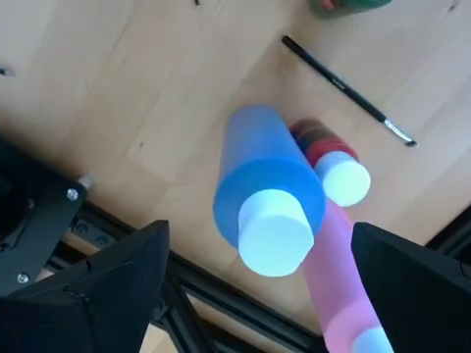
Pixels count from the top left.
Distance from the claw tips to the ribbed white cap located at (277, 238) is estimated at 1.0 cm.
